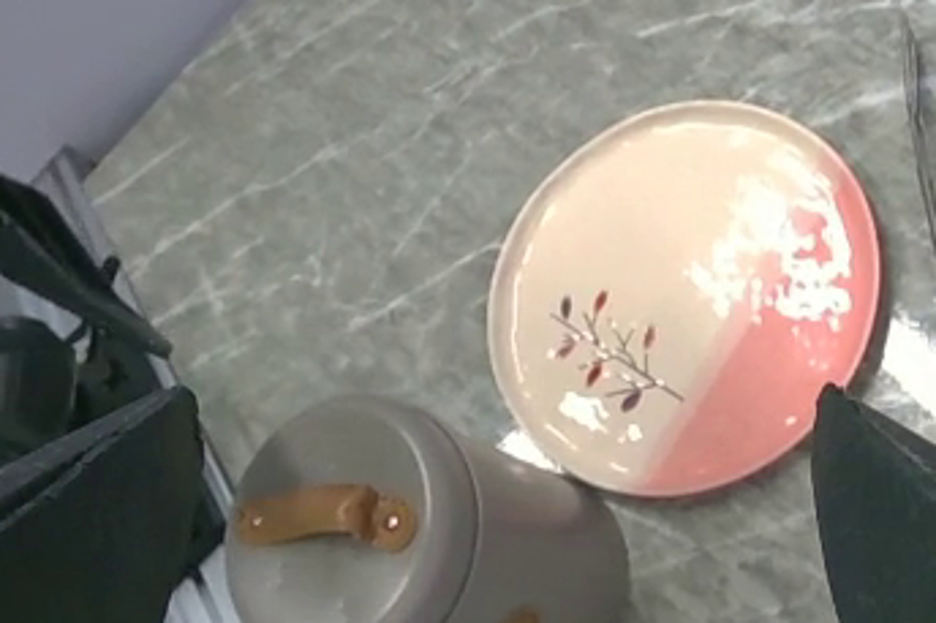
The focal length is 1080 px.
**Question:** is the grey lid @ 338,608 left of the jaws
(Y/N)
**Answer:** Y

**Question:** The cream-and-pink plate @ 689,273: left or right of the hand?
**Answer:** Looks like right.

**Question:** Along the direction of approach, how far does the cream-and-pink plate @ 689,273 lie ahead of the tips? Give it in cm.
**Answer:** Around 27.2 cm to go.

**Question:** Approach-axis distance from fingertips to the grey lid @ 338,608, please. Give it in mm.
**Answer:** Close to 76 mm.

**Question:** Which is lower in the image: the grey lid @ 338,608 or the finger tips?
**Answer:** In the image, the grey lid @ 338,608 appears lower than the finger tips.

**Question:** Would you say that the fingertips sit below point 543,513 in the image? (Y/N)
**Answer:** N.

